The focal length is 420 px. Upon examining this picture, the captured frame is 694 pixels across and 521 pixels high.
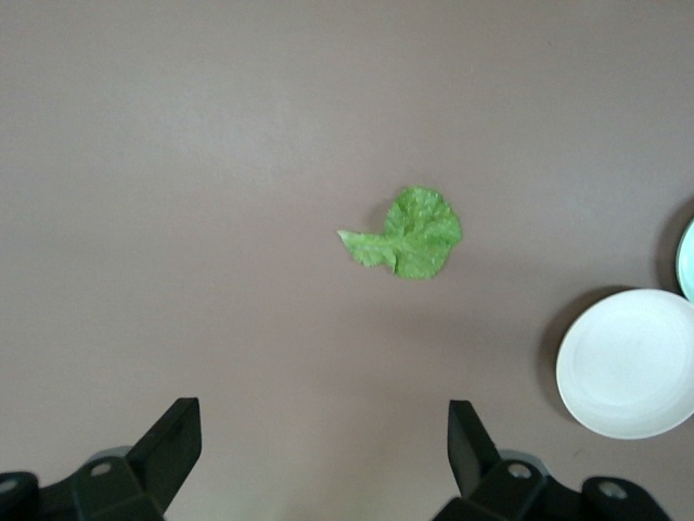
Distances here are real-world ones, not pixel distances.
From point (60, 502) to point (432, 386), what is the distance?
58.7cm

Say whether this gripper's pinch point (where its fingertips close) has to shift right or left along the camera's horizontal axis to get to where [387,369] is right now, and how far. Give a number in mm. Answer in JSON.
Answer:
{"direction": "right", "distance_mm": 67}

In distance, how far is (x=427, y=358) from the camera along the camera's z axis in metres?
0.63

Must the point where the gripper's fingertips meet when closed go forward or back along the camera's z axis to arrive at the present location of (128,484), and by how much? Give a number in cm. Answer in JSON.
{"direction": "back", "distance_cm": 6.6}

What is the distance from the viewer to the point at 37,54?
57.5 centimetres

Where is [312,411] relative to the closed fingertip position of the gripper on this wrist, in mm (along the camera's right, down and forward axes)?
(-48, 165, 487)

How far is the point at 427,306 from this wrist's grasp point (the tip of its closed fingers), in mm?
471

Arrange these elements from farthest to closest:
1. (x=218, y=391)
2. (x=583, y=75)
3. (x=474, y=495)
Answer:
1. (x=218, y=391)
2. (x=583, y=75)
3. (x=474, y=495)

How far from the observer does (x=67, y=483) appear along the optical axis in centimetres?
10.5

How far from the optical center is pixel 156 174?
59.7cm

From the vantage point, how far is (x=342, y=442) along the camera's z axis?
2.160 ft

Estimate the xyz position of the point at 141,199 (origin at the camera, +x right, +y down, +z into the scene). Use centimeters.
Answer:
(-30.2, -9.5, 60.4)

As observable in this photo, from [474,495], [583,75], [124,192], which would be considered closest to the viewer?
[474,495]

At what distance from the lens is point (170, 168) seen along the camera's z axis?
596 millimetres

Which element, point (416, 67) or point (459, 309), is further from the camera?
point (459, 309)

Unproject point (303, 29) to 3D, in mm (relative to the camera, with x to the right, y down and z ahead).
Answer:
(-63, -315, 559)

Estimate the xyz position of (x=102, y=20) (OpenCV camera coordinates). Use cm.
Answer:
(-33.6, -33.2, 56.5)

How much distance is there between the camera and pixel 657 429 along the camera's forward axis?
2.013 ft

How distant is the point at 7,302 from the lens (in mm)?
637

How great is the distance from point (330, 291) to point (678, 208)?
504 millimetres

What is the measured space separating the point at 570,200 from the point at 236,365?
0.54 meters

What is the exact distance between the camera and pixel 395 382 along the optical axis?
64.0cm

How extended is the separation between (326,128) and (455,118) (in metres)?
0.18

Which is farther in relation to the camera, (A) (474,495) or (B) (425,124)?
(B) (425,124)

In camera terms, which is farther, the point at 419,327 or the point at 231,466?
the point at 231,466

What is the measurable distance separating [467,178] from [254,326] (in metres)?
0.38

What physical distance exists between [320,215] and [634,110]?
1.480 ft
